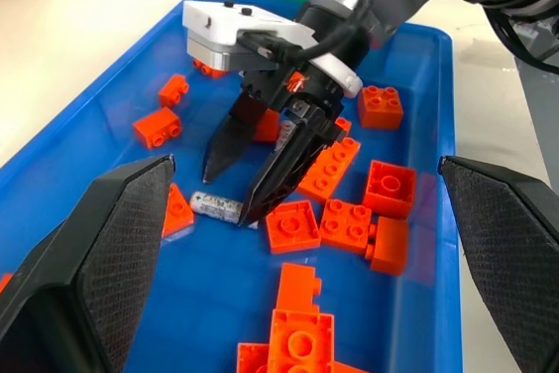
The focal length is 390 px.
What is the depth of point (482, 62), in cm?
39.9
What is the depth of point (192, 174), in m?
0.28
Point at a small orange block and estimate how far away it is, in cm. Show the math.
Location: (290, 224)
Edge pixels: (288, 202), (296, 250)
Size in pixels = sqrt((296 - 288)^2 + (250 - 202)^2) = 49 px
Real size: about 3.0 cm
Depth = focal length * real size / size in pixels = 390 * 3.0 / 49 = 23.9 cm
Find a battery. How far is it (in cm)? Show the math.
Location: (214, 206)
Edge pixels: (191, 200), (238, 213)
Size in pixels = sqrt((238 - 191)^2 + (213 - 200)^2) = 49 px
Real size: about 3.3 cm
Depth = focal length * real size / size in pixels = 390 * 3.3 / 49 = 26.3 cm
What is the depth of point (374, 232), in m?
0.23
